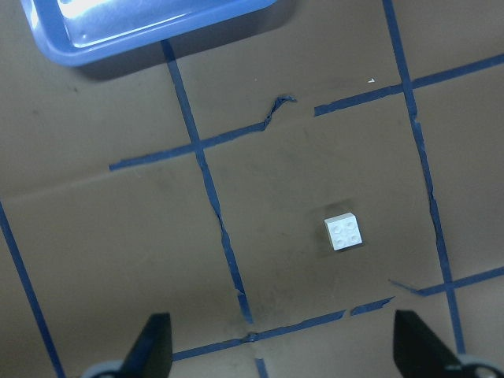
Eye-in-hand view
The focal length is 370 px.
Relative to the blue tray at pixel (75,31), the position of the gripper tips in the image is lower.
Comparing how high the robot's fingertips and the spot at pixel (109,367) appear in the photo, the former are higher.
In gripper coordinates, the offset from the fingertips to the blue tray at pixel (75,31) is 0.204 meters left, 0.200 meters up and 0.255 meters forward.
